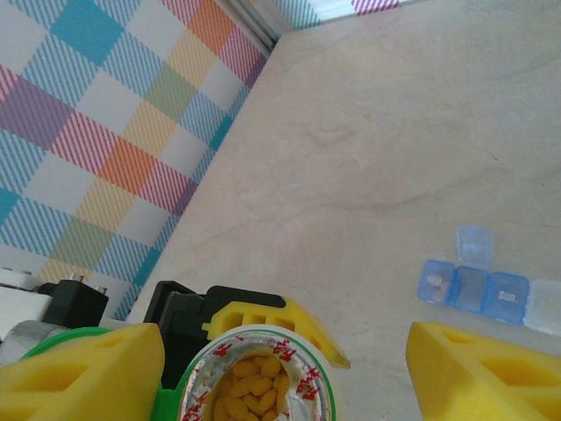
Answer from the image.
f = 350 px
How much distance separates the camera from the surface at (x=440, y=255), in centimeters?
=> 35 centimetres
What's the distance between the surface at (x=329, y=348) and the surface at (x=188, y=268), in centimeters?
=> 50 centimetres
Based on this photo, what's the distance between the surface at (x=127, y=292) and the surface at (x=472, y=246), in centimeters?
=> 69 centimetres
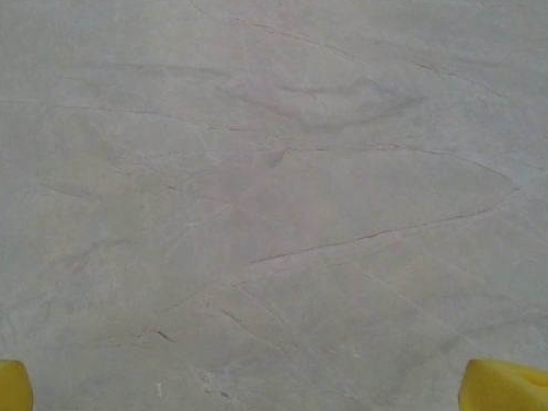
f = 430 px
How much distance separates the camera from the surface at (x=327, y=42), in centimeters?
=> 24 centimetres
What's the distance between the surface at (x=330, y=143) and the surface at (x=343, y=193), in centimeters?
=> 3 centimetres
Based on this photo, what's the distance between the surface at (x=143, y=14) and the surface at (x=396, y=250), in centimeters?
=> 20 centimetres
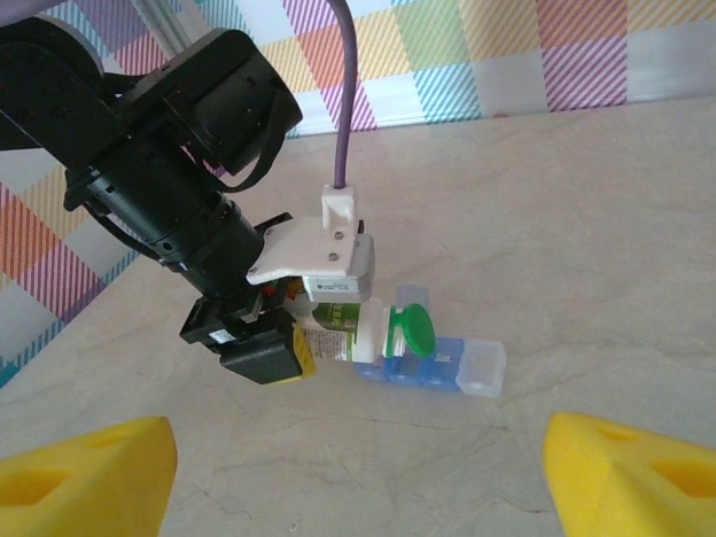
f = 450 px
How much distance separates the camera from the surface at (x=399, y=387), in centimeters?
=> 36 centimetres
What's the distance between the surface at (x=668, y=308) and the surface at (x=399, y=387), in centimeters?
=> 20 centimetres
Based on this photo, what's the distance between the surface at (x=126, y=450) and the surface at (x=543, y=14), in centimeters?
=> 59 centimetres
